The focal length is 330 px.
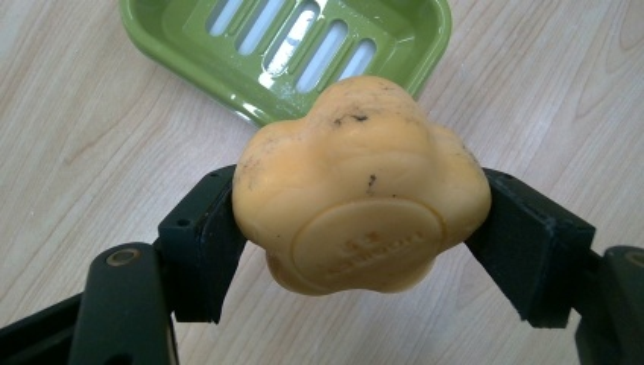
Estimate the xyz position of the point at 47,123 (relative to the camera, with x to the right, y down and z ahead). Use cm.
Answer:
(-14.1, -3.0, 16.8)

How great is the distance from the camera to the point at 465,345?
0.189m

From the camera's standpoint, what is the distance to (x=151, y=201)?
0.570 feet

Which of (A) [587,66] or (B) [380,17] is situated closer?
(B) [380,17]

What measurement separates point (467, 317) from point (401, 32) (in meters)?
0.159

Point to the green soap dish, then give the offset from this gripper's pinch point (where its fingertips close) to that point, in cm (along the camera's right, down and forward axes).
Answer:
[289, 46], offset (-2.6, -7.0, 5.3)

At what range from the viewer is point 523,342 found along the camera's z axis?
0.191 m

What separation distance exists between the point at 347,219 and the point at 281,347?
0.149 metres

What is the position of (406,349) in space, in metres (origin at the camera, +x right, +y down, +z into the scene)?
(0.048, 0.095, 0.187)

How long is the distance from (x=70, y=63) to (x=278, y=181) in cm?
17.1

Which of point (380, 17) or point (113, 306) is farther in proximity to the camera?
point (380, 17)

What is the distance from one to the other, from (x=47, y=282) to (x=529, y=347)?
271mm

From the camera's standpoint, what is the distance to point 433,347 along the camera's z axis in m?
0.188

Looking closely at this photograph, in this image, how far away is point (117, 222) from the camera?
0.174 meters

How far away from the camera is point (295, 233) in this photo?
65mm

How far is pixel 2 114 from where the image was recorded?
16.7 centimetres

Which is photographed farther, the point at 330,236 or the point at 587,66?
the point at 587,66

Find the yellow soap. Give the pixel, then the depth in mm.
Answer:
[360,186], 60 mm

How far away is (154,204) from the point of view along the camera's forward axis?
6.85 inches
